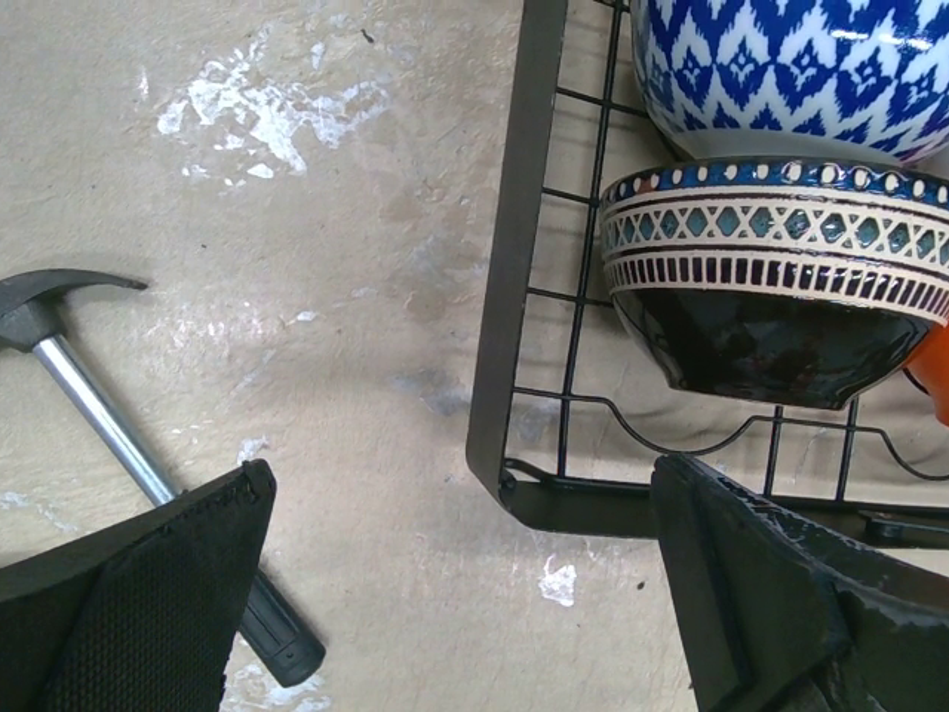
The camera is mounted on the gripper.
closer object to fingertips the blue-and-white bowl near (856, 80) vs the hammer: the blue-and-white bowl
